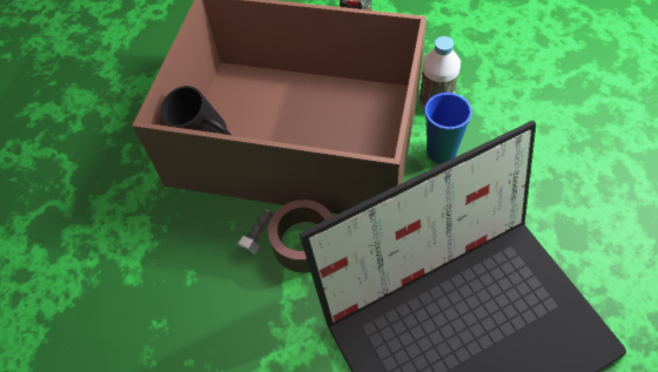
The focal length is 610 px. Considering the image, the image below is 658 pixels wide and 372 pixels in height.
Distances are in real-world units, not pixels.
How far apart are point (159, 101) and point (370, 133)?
365mm

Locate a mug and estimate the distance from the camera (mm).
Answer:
(187, 108), 1002 mm

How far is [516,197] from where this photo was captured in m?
0.894

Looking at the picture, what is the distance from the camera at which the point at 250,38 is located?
111.3 centimetres

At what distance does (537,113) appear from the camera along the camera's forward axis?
108.3cm

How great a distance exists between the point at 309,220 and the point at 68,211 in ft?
1.347

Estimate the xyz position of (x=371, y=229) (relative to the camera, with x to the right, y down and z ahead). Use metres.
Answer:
(0.055, 0.056, 0.782)

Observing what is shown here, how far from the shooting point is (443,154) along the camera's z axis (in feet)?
3.304

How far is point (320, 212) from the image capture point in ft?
3.099

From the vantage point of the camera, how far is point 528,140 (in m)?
0.816

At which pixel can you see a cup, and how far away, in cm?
(445,115), 101.0 cm

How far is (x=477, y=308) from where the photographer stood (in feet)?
2.904

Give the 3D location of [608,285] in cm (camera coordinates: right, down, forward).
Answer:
(41.6, 14.9, 90.5)

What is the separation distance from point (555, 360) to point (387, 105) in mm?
516

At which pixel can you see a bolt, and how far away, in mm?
(254, 235), 957 mm

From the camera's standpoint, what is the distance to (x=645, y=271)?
2.995ft
